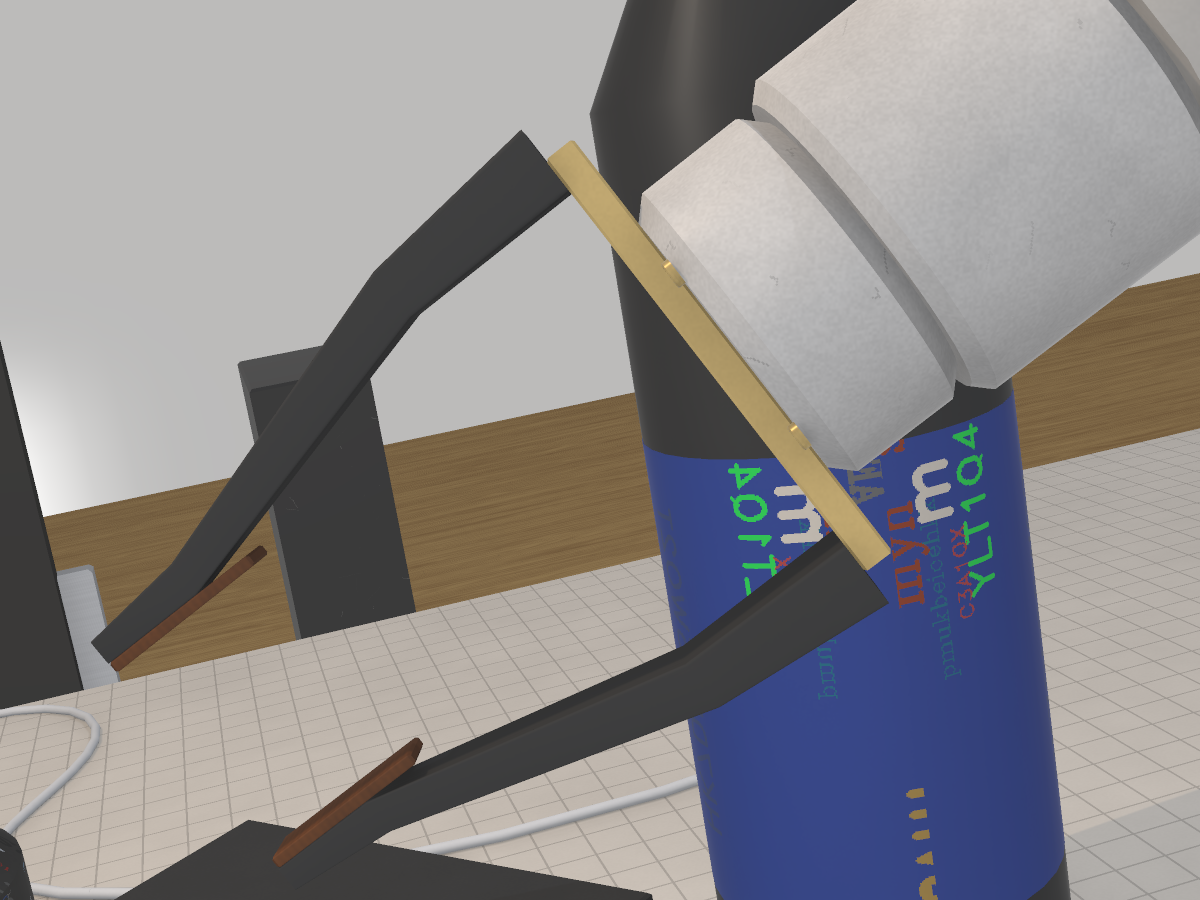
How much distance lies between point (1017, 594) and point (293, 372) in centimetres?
179.7

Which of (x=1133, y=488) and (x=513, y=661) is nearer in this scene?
(x=513, y=661)

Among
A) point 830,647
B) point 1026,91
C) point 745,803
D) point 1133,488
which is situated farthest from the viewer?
point 1133,488

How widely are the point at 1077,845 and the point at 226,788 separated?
325mm

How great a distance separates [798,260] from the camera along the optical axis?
0.856ft

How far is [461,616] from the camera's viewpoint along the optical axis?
812mm

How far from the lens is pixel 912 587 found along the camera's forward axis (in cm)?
35.9

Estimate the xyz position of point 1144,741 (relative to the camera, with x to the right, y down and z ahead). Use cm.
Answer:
(18.1, 9.7, 54.8)

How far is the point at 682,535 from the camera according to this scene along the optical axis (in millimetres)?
378

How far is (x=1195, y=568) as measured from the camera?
0.705 metres

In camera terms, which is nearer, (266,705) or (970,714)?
(970,714)

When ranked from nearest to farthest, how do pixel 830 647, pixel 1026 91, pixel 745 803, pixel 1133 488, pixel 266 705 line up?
pixel 1026 91 → pixel 830 647 → pixel 745 803 → pixel 266 705 → pixel 1133 488

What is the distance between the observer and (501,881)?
46.5 centimetres

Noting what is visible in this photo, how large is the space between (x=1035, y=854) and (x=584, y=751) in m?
0.144

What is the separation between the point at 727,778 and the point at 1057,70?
196 mm

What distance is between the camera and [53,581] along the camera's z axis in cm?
173.8

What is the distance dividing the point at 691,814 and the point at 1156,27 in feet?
1.168

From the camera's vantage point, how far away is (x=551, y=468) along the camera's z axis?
13.536ft

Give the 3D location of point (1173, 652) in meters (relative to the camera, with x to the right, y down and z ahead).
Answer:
(0.215, 0.076, 0.619)

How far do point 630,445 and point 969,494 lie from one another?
152.62 inches

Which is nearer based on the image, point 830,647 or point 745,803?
point 830,647

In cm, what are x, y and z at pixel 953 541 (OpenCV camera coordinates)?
(7.7, 2.0, 36.1)

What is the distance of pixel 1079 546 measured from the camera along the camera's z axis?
2.494 ft
